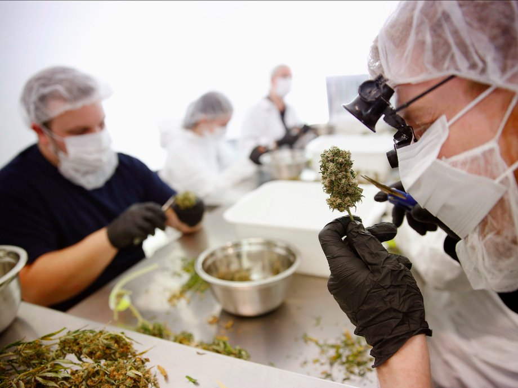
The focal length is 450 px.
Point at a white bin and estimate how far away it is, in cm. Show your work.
Position in the image: (296, 217)
Edges: (223, 215), (378, 220)
Size in pixels = √((378 - 223)² + (220 - 215)²) = 155 px
Physical size ≈ 35.2 cm
Depth = focal length × physical size / size in pixels = 450 × 35.2 / 155 = 102.2 cm
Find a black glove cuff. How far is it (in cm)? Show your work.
Position in the image: (394, 345)
Edges: (373, 356), (428, 326)
Size in pixels = √((428 - 373)² + (356 - 326)²) = 63 px
Physical size ≈ 7.6 cm
Depth = focal length × physical size / size in pixels = 450 × 7.6 / 63 = 54.3 cm
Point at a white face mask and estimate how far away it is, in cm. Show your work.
Position in the image: (88, 159)
Edges: (56, 153), (117, 165)
Size in pixels = √((117 - 56)² + (165 - 153)²) = 62 px
Physical size ≈ 14.8 cm
Depth = focal length × physical size / size in pixels = 450 × 14.8 / 62 = 107.4 cm
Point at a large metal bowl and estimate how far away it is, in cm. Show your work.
Position in the image: (249, 274)
Edges: (201, 278), (296, 269)
Size in pixels = √((296 - 201)² + (278 - 269)²) = 95 px
Physical size ≈ 19.3 cm
Depth = focal length × physical size / size in pixels = 450 × 19.3 / 95 = 91.4 cm
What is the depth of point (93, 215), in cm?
111.1
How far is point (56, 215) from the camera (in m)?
1.038
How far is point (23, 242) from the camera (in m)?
0.953
